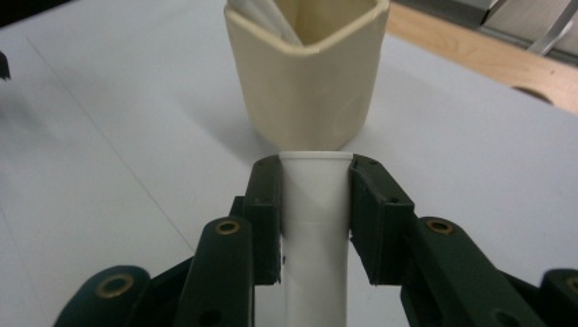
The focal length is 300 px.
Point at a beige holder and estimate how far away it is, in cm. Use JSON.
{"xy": [307, 83], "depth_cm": 16.2}
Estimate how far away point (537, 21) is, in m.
1.365
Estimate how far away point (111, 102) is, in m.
0.297
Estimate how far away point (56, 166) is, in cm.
25.3
